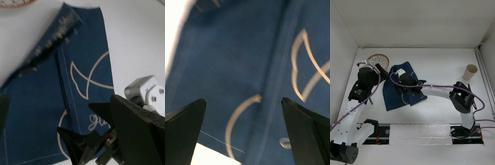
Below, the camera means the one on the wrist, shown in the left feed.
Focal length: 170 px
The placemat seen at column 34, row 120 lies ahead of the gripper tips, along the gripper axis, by 7.7 centimetres.
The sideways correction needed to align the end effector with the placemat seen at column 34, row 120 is 6.0 centimetres left.
